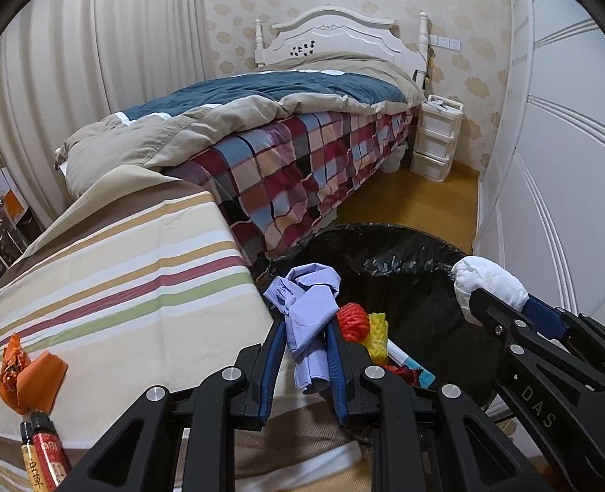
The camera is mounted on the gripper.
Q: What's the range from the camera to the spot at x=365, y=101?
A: 781 mm.
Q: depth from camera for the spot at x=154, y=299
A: 163 mm.
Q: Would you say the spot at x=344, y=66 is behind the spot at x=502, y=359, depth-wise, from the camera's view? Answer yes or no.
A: Yes.
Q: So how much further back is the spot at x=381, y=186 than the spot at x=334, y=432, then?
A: 1401 mm.
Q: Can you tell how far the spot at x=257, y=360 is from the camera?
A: 85 mm.
